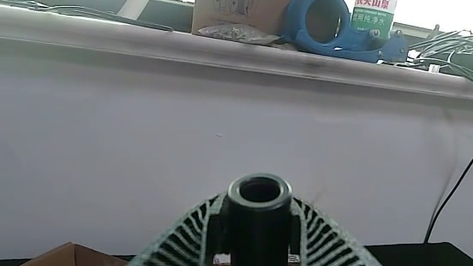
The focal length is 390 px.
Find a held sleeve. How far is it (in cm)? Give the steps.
Pixel: (257, 239)
Opposite edges: (226, 235), (290, 236)
Size in pixels = √((290 − 226)² + (236 − 235)²) = 64 px
Physical size ≈ 2.1 cm
Distance from the camera = focal length × physical size / size in pixels = 390 × 2.1 / 64 = 12.8 cm
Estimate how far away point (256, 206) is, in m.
0.120
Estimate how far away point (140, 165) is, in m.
0.470
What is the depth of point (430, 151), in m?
0.607
